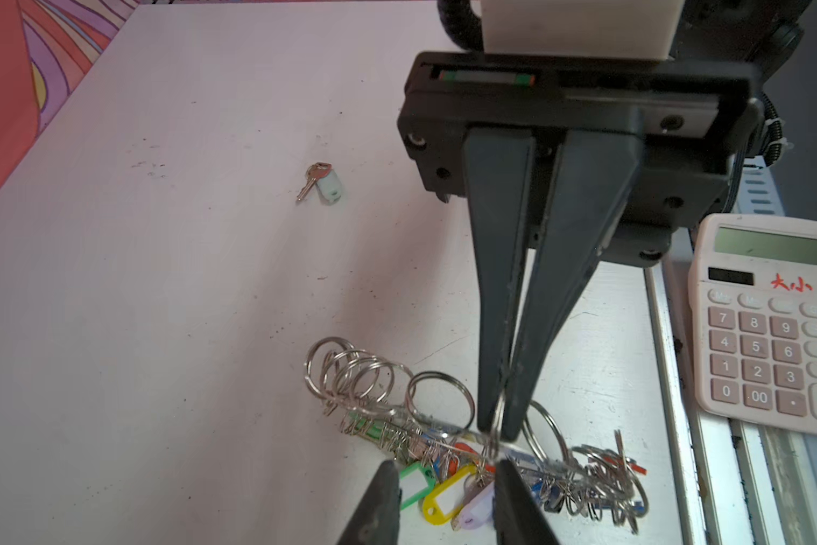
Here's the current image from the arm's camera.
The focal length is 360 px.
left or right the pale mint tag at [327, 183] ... left
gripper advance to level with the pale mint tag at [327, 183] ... 32.2 cm
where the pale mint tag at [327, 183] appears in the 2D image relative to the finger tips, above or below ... above
